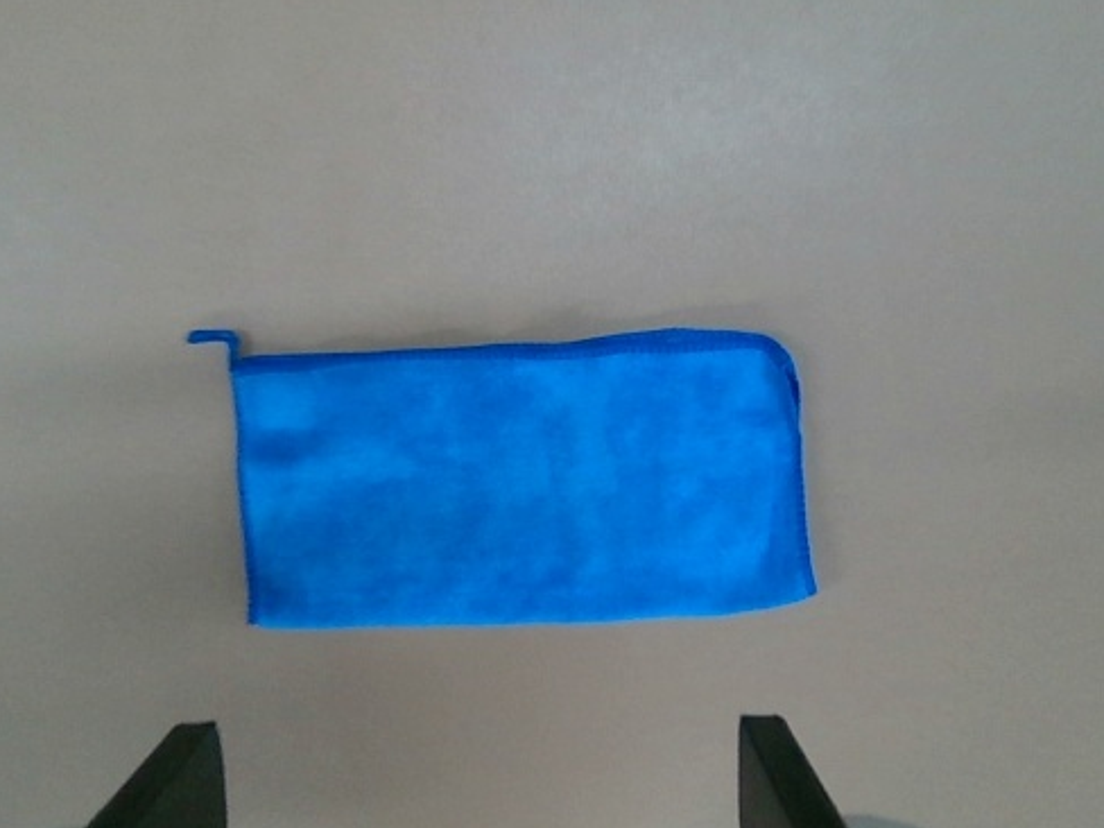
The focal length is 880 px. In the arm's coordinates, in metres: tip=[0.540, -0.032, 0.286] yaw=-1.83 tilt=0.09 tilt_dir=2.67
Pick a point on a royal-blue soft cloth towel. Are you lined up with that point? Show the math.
Royal-blue soft cloth towel: at (607, 478)
Where the gripper would land: (522, 420)
Error right in the image: about 0.042 m
Error up in the image: about -0.031 m
Image right, in the arm's axes = (cos(yaw), sin(yaw)) = (cos(-1.83), sin(-1.83)) = (-0.256, -0.967)
Image up, in the arm's axes = (-sin(yaw), cos(yaw)) = (0.967, -0.256)
Move = error right * image right + error up * image up = 0.042 * (-0.256, -0.967) + (-0.031) * (0.967, -0.256) = (-0.041, -0.033) m
Goal = tip + move = (0.540, -0.032) + (-0.041, -0.033) = (0.499, -0.065) m
Length of the move = sqrt((-0.041)^2 + (-0.033)^2) = 0.053 m
Lined up (within 0.02 m)? 0.053 >= 0.02, so no
